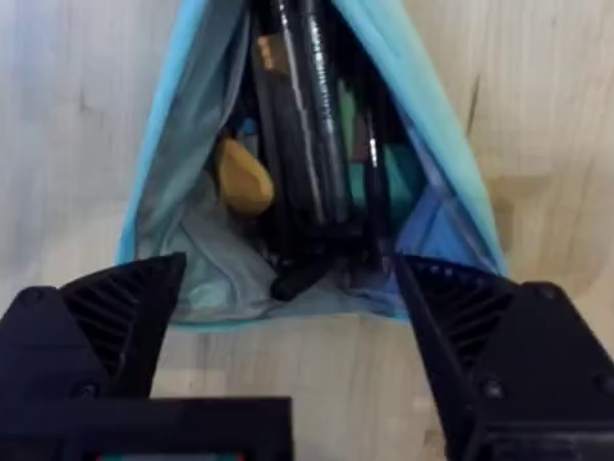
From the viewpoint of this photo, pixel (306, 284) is 235 millimeters away.
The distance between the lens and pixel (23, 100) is 253 millimeters.
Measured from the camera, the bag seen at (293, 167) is 229 millimeters away.
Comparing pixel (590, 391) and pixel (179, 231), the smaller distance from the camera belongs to pixel (590, 391).
